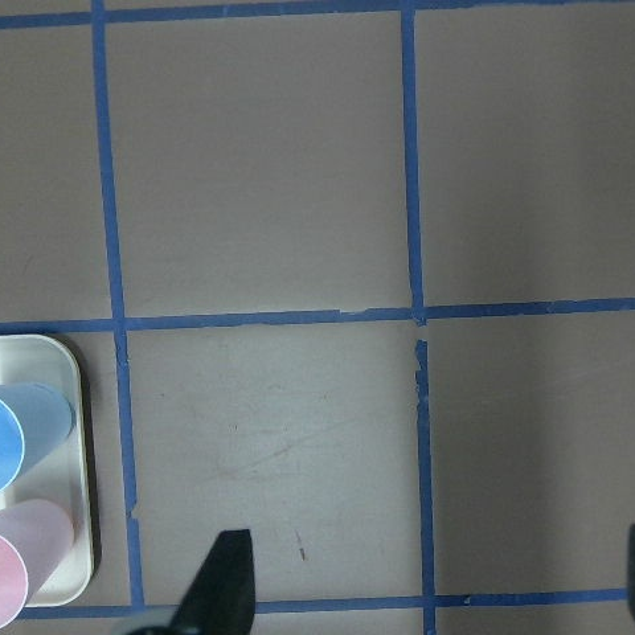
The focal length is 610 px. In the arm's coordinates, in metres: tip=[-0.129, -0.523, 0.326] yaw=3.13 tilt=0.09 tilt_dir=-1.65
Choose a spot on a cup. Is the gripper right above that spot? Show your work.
Cup: at (5, 443)
Going straight down, the gripper lands at: (406, 379)
Error right in the picture: about -0.316 m
Error up in the picture: about -0.043 m
Picture right, in the arm's axes = (cos(yaw), sin(yaw)) = (cos(3.13), sin(3.13)) = (-1.000, 0.012)
Picture up, in the arm's axes = (-sin(yaw), cos(yaw)) = (-0.012, -1.000)
Move = error right * picture right + error up * picture up = -0.316 * (-1.000, 0.012) + (-0.043) * (-0.012, -1.000) = (0.317, 0.039) m
New position = tip + move = (-0.129, -0.523) + (0.317, 0.039) = (0.188, -0.484) m
Length of the move = sqrt(0.317^2 + 0.039^2) = 0.319 m
Lined up (within 0.02 m)? 0.319 >= 0.02, so no
